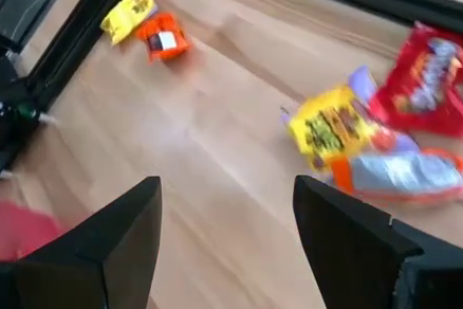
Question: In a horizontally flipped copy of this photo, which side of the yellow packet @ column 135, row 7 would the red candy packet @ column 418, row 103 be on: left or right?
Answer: left

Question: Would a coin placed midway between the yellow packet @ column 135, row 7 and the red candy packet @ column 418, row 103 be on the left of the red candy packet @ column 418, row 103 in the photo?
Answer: yes

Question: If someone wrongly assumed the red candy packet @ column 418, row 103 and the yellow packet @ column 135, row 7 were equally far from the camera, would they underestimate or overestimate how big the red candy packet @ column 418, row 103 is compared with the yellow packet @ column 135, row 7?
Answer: overestimate

